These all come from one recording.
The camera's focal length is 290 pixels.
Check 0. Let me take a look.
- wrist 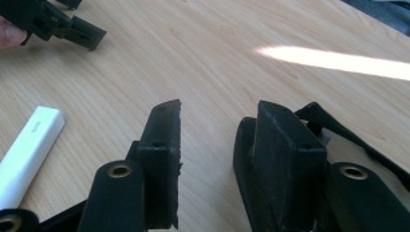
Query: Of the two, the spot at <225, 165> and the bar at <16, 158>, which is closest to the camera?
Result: the bar at <16, 158>
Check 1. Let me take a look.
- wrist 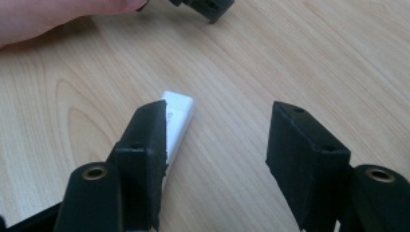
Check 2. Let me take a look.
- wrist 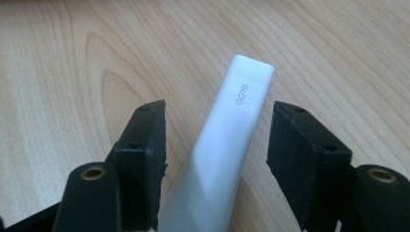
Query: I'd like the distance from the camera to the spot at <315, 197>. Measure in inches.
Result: 2.9 in
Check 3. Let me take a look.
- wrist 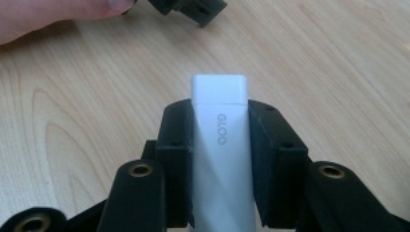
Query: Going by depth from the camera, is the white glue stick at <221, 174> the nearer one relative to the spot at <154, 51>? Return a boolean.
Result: true
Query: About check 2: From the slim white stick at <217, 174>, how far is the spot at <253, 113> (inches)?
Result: 1.2 in
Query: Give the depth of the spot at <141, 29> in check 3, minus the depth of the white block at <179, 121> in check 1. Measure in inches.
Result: 2.2 in
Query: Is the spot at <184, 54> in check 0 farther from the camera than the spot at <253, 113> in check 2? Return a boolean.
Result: true
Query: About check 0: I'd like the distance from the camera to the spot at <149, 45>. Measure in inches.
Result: 12.5 in
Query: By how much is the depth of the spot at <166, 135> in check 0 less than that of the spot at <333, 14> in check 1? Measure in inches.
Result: 7.4 in
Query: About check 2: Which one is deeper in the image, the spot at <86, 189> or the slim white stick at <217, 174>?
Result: the slim white stick at <217, 174>
